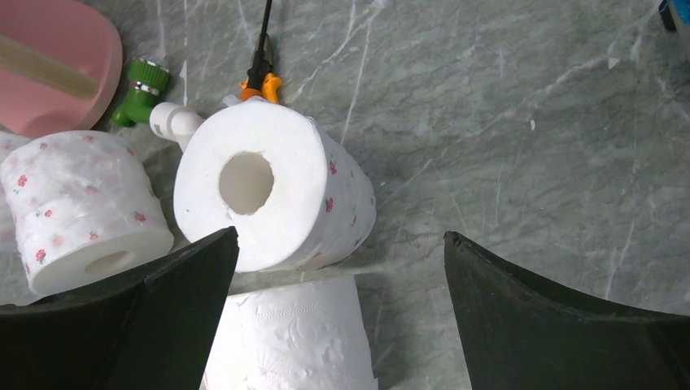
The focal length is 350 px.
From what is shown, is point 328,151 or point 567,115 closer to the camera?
point 328,151

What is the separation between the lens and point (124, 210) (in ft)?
0.984

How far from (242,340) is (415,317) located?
140mm

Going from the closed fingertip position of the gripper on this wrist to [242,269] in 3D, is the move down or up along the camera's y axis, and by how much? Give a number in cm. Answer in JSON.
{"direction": "down", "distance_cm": 2.7}

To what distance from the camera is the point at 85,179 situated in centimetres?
29.7

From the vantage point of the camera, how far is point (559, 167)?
0.270m

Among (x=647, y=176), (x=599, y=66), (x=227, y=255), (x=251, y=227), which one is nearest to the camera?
(x=227, y=255)

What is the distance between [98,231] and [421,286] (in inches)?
10.39

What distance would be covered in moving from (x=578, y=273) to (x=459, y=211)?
0.095m

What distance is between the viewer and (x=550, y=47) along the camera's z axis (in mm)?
287

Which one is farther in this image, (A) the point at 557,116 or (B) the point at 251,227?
(A) the point at 557,116

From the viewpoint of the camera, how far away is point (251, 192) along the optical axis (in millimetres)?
228

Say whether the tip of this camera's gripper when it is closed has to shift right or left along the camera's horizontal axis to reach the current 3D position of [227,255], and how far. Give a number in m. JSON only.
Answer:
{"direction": "left", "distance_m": 0.043}

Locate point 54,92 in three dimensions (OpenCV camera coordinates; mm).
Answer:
(-354, -121, 416)

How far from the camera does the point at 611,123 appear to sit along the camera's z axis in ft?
0.868

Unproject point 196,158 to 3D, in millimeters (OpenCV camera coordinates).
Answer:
(-102, -23, 232)

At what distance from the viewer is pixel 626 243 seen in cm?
24.9

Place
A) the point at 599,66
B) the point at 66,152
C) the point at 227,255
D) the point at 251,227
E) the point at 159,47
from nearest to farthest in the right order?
the point at 227,255 → the point at 251,227 → the point at 599,66 → the point at 66,152 → the point at 159,47

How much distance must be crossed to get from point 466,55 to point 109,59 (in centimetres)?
39.1

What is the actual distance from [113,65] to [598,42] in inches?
19.25

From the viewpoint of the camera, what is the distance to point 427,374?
0.902 ft

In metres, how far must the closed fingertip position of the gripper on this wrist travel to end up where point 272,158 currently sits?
0.088

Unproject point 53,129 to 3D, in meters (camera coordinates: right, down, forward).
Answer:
(-0.351, -0.075, 0.410)

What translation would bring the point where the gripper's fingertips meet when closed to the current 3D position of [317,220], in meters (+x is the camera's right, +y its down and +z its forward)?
(-0.013, -0.003, 0.053)

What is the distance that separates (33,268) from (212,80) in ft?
0.774

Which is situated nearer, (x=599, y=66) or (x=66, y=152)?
(x=599, y=66)

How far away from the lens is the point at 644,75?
0.263 m
